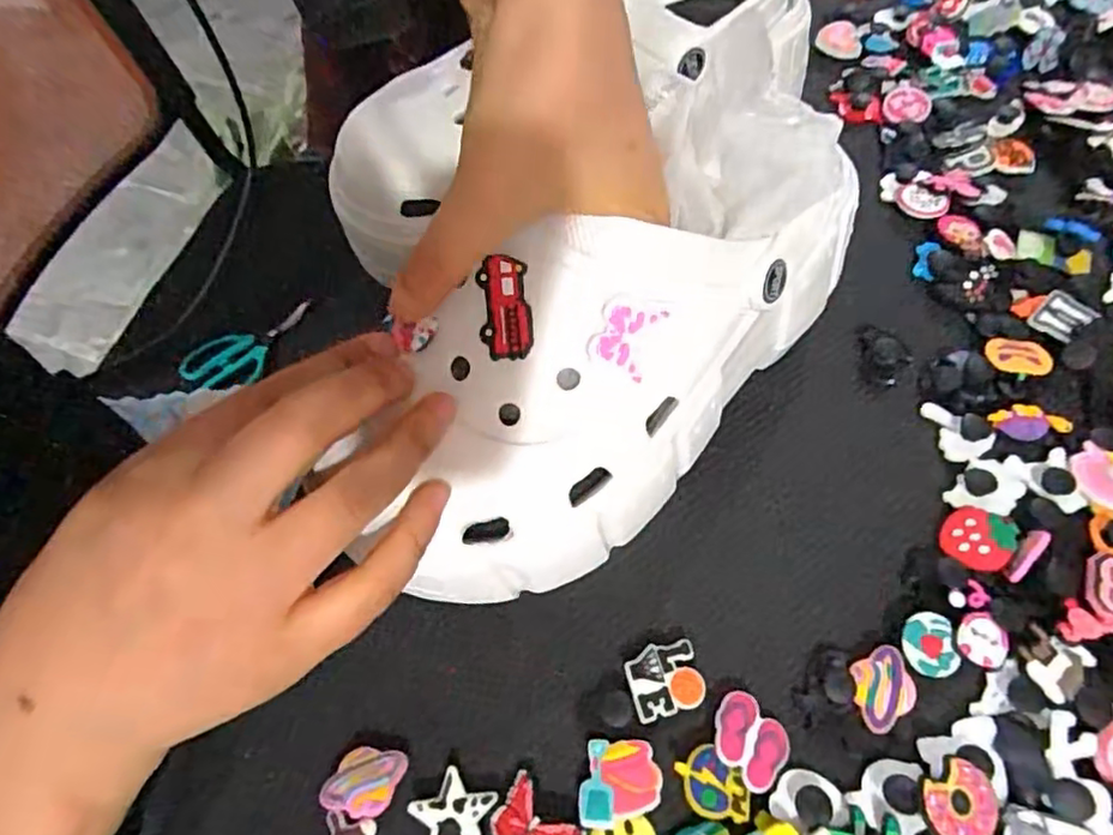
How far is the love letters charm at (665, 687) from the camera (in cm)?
25.0
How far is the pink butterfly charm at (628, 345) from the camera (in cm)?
22.7
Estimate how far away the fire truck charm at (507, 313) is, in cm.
22.9
